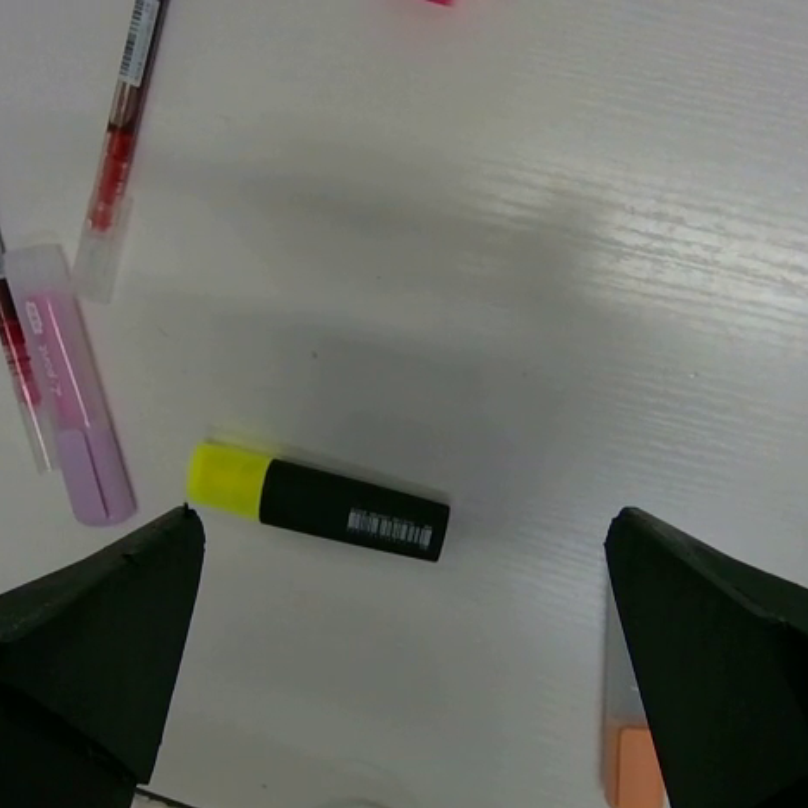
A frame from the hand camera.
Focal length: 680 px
How far laterally do the gripper fingers have to travel to be aligned with the orange highlighter? Tell me briefly. 8.8 cm to the right, roughly.
What's the range from the camera to the orange highlighter? Tell me briefly. About 26.6 cm.
